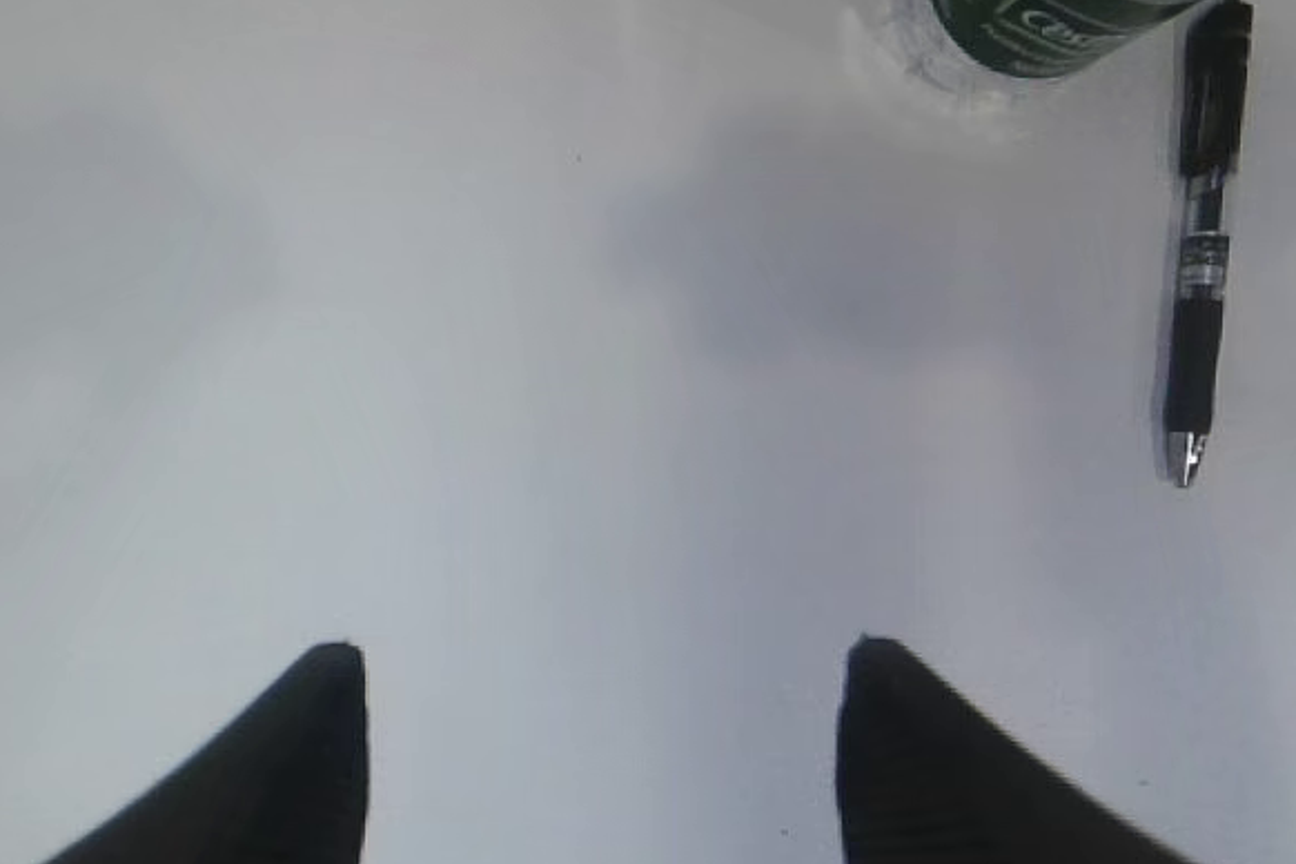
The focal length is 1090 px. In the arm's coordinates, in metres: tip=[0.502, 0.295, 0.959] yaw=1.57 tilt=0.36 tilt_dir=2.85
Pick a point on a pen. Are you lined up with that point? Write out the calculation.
Pen: pixel (1219, 43)
Where the gripper would land: (522, 534)
Error right in the image ≈ 0.196 m
Error up in the image ≈ 0.141 m
Image right, in the arm's axes = (cos(yaw), sin(yaw)) = (cos(1.57), sin(1.57)) = (0.001, 1.000)
Image up, in the arm's axes = (-sin(yaw), cos(yaw)) = (-1.000, 0.001)
Move = error right × image right + error up × image up = 0.196 × (0.001, 1.000) + 0.141 × (-1.000, 0.001) = (-0.141, 0.196) m
Target = tip + move = (0.502, 0.295) + (-0.141, 0.196) = (0.361, 0.491) m
Distance to move = √((-0.141)² + 0.196²) = 0.241 m
Lined up (within 0.02 m)? 0.241 ≥ 0.02, so no
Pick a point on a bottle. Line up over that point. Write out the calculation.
Bottle: pixel (1007, 5)
Where the gripper would land: (522, 534)
Error right in the image ≈ 0.110 m
Error up in the image ≈ 0.131 m
Image right, in the arm's axes = (cos(yaw), sin(yaw)) = (cos(1.57), sin(1.57)) = (0.001, 1.000)
Image up, in the arm's axes = (-sin(yaw), cos(yaw)) = (-1.000, 0.001)
Move = error right × image right + error up × image up = 0.110 × (0.001, 1.000) + 0.131 × (-1.000, 0.001) = (-0.131, 0.110) m
Target = tip + move = (0.502, 0.295) + (-0.131, 0.110) = (0.371, 0.405) m
Distance to move = √((-0.131)² + 0.110²) = 0.171 m
Lined up before moving (within 0.02 m)? 0.171 ≥ 0.02, so no
